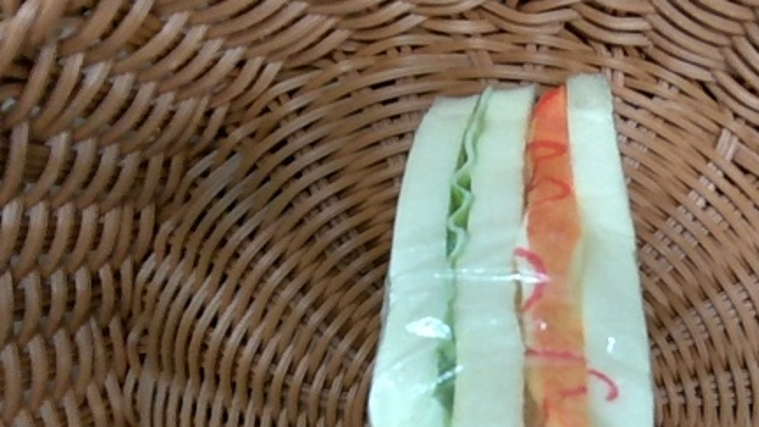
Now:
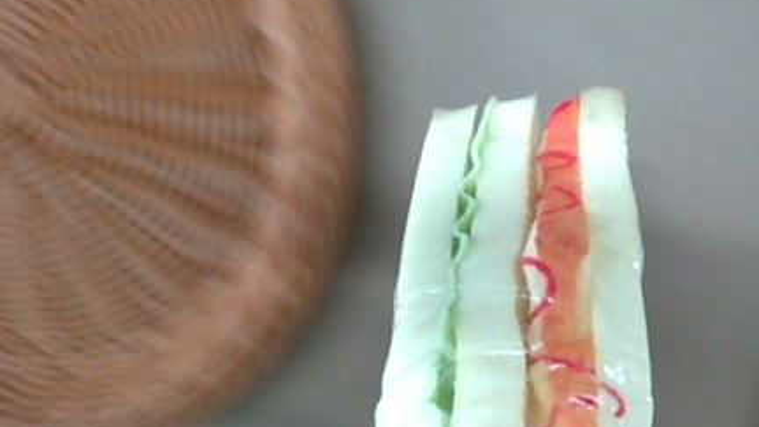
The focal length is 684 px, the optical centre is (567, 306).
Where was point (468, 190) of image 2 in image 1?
moved
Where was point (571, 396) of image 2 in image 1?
moved
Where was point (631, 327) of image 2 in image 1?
moved
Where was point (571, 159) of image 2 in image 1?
moved
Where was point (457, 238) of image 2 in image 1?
moved
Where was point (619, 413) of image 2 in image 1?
moved
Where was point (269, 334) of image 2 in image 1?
out of view
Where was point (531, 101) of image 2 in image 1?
moved
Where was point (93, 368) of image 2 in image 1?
out of view
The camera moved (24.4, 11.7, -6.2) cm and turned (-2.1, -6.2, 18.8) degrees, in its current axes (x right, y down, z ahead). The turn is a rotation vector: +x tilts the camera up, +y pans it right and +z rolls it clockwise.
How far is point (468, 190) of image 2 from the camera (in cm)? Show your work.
Match in image 1: it moved, so can't triangulate
Estimated depth ≈ 14.3 cm
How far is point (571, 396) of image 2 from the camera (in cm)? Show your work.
Match in image 1: it moved, so can't triangulate
Estimated depth ≈ 11.2 cm
